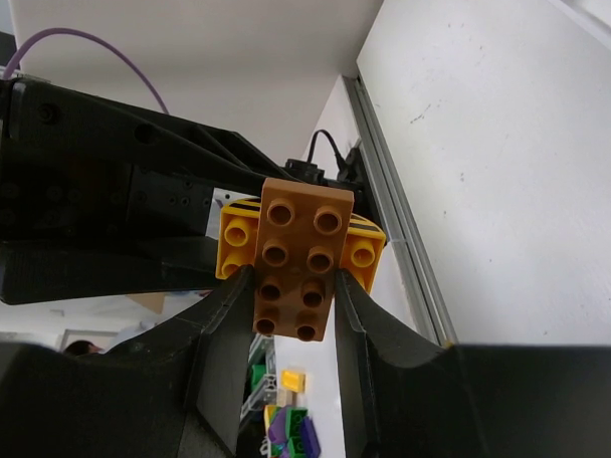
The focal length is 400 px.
Q: Less than 20in between the lens and the surface at (530, 280)? Yes or no?
A: yes
Q: is the surface at (406, 6) nearer to camera compared to the surface at (265, 224)
Yes or no?
A: no
Q: From where this photo was taken, how far away is the surface at (44, 20)?
A: 24in
Q: Tell me the distance from the viewpoint to the surface at (255, 12).
A: 25in
Q: What's the distance from my viewpoint to the surface at (499, 250)?
A: 13in
